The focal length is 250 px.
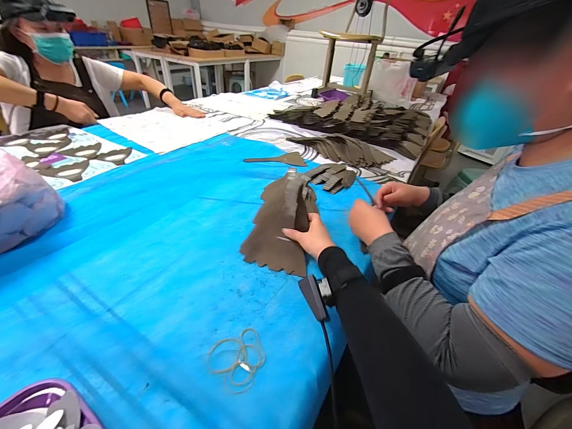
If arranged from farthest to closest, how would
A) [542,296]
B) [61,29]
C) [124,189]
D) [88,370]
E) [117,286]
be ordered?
1. [61,29]
2. [124,189]
3. [117,286]
4. [88,370]
5. [542,296]

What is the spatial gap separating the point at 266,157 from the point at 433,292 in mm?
657

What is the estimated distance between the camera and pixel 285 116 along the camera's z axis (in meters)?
1.166

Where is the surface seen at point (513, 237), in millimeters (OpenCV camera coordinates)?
(302, 30, 331)

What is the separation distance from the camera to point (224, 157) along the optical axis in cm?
85.9

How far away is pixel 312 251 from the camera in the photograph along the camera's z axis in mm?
444

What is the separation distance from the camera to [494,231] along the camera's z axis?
366 mm

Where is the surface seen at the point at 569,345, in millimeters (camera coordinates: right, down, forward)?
(313, 144, 276)

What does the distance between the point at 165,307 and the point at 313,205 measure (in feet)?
1.311

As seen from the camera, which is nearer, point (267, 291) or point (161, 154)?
point (267, 291)

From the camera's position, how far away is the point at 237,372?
1.125ft

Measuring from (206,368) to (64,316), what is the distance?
246 millimetres

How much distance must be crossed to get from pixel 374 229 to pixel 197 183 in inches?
19.82

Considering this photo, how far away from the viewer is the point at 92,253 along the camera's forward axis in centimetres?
49.1

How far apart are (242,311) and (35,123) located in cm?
122.7

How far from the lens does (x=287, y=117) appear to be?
115.9 centimetres

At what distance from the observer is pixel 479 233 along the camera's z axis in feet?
1.279

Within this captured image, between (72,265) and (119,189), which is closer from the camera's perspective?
(72,265)

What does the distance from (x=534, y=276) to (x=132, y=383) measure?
517 mm

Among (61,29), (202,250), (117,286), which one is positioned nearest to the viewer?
(117,286)

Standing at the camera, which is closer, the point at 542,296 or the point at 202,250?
the point at 542,296

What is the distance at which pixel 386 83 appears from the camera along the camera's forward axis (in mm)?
1577

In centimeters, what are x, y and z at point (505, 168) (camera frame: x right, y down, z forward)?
(40.6, -8.5, 46.3)
